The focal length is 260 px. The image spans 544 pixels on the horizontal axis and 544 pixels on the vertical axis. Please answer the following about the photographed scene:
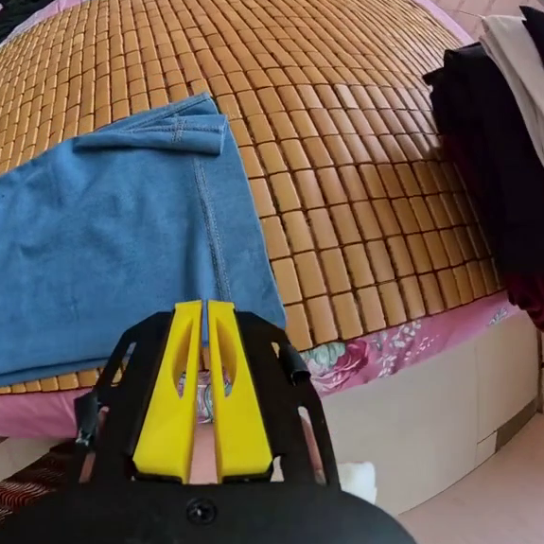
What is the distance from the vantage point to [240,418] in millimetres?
64

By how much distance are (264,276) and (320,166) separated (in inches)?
5.03

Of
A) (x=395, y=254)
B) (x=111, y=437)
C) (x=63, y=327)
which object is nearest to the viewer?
(x=111, y=437)

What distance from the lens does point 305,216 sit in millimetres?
250

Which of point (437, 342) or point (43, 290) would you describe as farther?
point (437, 342)

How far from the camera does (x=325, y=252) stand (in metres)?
0.241

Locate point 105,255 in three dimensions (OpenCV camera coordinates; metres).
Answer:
(-0.151, -0.018, 0.211)

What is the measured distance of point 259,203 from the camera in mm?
243

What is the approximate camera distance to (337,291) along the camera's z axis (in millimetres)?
235

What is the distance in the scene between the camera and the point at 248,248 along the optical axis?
229 mm

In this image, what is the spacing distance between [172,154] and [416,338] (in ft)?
0.992

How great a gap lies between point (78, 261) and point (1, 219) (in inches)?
5.87

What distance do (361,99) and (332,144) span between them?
0.323ft

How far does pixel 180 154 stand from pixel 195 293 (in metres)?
0.144

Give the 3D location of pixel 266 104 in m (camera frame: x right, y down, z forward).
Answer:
(0.003, -0.187, 0.271)

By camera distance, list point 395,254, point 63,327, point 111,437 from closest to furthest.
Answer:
1. point 111,437
2. point 63,327
3. point 395,254

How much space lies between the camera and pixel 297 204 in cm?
24.7

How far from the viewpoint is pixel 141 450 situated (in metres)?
0.050

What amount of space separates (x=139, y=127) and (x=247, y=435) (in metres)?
0.302

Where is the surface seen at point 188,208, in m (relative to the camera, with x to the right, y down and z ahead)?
(-0.073, -0.059, 0.230)

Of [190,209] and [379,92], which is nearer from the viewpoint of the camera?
[190,209]

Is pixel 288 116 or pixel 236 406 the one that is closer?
pixel 236 406

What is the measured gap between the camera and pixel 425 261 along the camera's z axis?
25.4 cm
